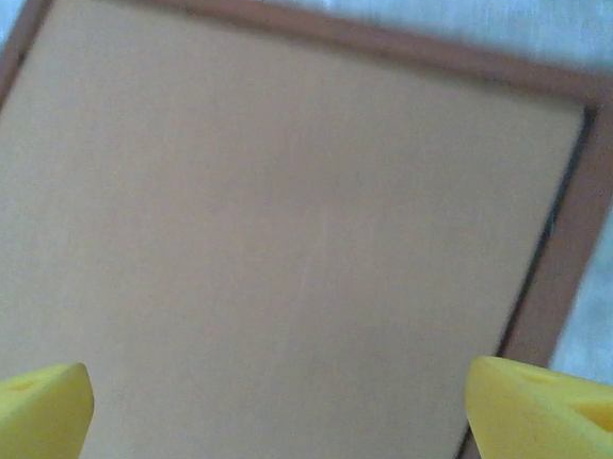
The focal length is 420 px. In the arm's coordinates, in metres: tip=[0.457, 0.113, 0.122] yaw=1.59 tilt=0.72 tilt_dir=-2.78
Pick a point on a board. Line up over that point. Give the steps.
Board: pixel (252, 234)
Spot straight below the gripper: (341, 348)
Offset right in the picture ≈ -0.042 m
Offset up in the picture ≈ 0.055 m
Picture right, in the arm's axes = (cos(yaw), sin(yaw)) = (cos(1.59), sin(1.59)) = (-0.019, 1.000)
Picture up, in the arm's axes = (-sin(yaw), cos(yaw)) = (-1.000, -0.019)
Move = offset right · picture right + offset up · picture up = -0.042 · (-0.019, 1.000) + 0.055 · (-1.000, -0.019) = (-0.054, -0.043) m
Goal = tip + move = (0.457, 0.113) + (-0.054, -0.043) = (0.403, 0.070) m
Distance to move = √((-0.054)² + (-0.043)²) = 0.069 m
Lined up before the move (within 0.02 m)? 0.069 ≥ 0.02, so no
